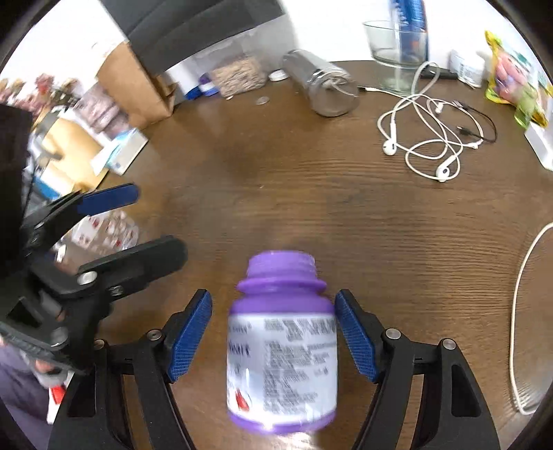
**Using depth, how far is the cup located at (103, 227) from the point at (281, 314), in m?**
Just about 0.247 meters.

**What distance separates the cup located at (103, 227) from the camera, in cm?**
Looks like 20.1 centimeters.

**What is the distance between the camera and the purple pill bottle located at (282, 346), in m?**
Estimated at 0.079 meters.

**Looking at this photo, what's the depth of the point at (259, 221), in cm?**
That's 20.1 centimeters.

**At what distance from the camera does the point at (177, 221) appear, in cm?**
That's 24.6 centimeters.

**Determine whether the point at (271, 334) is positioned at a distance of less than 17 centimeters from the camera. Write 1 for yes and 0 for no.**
1

